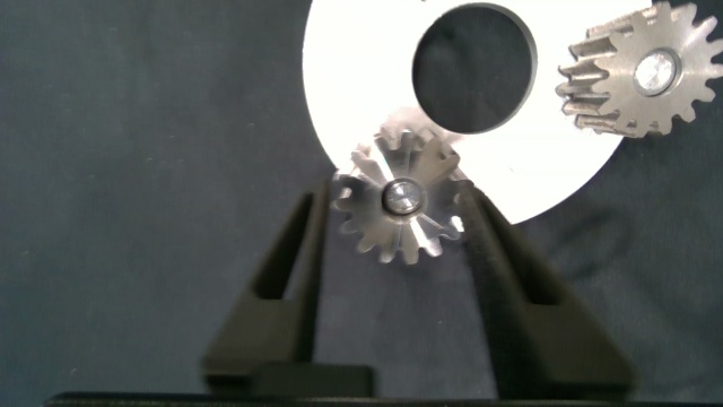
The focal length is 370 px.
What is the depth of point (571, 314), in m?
0.08
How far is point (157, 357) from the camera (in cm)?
19.6
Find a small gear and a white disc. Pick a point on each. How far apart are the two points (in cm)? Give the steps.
Small gear: pixel (398, 182), depth ≈ 12.1 cm
White disc: pixel (531, 159), depth ≈ 16.0 cm
Difference in the image plane ≈ 6.4 cm
Depth difference = 16.0 - 12.1 = 3.9 cm
Total distance = √(difference in the image plane² + depth difference²) = √(6.4² + 3.9²) = 7.5 cm
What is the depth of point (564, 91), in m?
0.15
